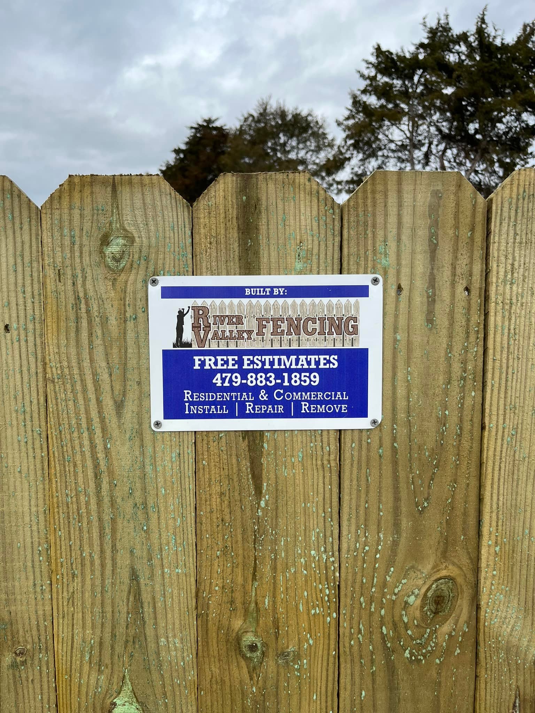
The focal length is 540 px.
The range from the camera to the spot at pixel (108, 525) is 54.1 cm.
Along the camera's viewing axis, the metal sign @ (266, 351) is 53.4 cm out.
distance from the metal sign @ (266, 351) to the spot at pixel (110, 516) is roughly 22.6 cm
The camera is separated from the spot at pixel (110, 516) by 54.1 cm.
